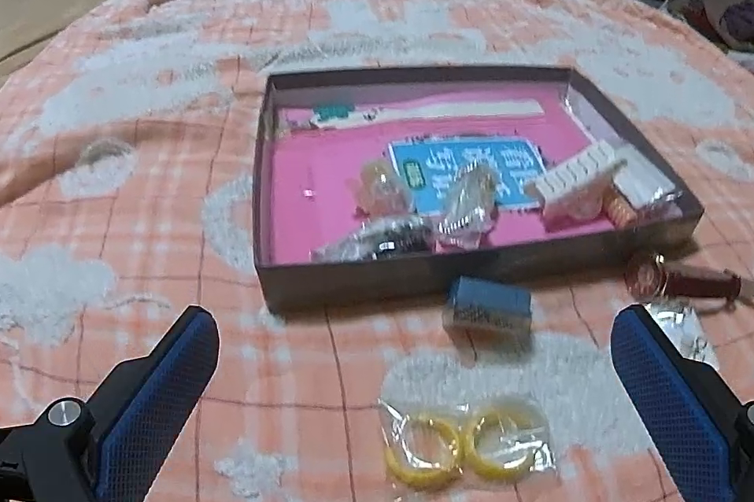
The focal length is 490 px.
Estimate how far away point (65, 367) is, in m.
0.211
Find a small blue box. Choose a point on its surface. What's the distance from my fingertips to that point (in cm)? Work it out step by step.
Where the fingertips would meet: at (410, 306), depth ≈ 13.1 cm
Small blue box: at (485, 306), depth ≈ 24.6 cm
Forward = object depth − fingertip depth = 24.6 − 13.1 = 11.5 cm
Right of the fingertips ≈ 3.9 cm
Down from the fingertips ≈ 3.1 cm
Total distance = √(forward² + right² + down²) = √(11.5² + 3.9² + 3.1²) = 12.5 cm
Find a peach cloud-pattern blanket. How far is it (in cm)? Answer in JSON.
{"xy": [57, 277], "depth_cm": 25.9}
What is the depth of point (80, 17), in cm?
66.3
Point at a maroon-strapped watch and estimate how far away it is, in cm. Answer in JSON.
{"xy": [688, 283], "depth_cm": 27.2}
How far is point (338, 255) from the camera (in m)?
0.271
